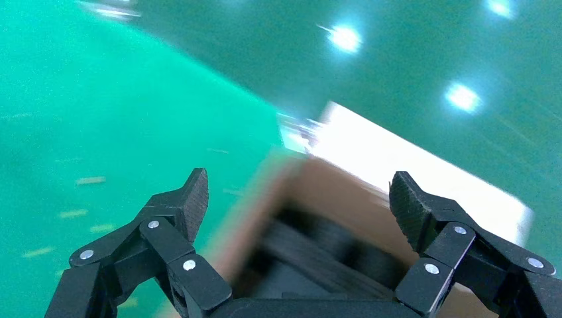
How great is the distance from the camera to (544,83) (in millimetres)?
540

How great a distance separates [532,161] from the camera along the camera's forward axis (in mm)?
495

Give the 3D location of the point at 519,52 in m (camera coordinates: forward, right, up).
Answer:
(0.562, 0.464, 0.217)

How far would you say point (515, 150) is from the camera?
50.1cm

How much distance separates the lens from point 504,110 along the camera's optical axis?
1.718ft

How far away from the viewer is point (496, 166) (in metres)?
0.490

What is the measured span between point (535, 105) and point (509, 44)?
13.7 cm

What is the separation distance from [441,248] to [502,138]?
54.1 centimetres

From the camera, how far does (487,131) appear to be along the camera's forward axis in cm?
51.1

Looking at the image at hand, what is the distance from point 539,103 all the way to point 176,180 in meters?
0.644

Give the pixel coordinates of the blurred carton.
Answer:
(345, 192)

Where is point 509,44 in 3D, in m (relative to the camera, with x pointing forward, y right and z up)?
(0.568, 0.449, 0.233)

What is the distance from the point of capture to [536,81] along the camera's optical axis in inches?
21.33

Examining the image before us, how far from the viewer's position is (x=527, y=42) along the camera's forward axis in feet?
1.867
